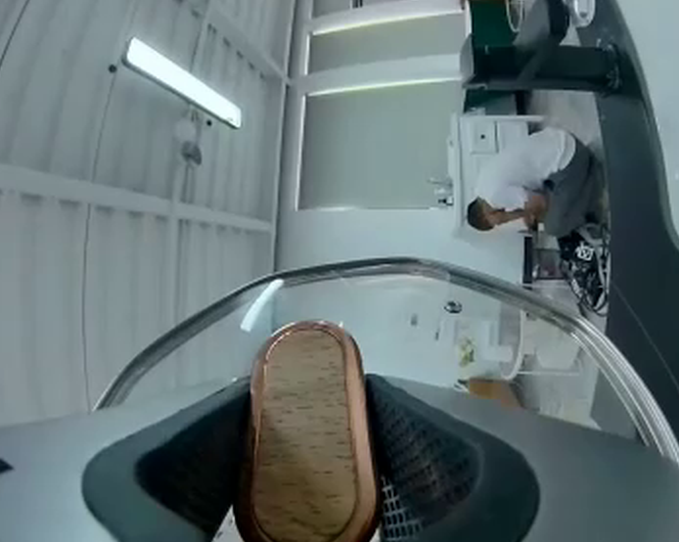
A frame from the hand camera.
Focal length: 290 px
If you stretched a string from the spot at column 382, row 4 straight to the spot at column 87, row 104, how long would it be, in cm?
354.5 cm
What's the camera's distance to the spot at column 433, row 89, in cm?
287.3 cm
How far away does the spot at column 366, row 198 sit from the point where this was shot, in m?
3.089 m
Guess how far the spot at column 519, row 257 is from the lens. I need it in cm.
254.5 cm
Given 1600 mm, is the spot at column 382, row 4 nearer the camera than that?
No
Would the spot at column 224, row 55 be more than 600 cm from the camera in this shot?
No
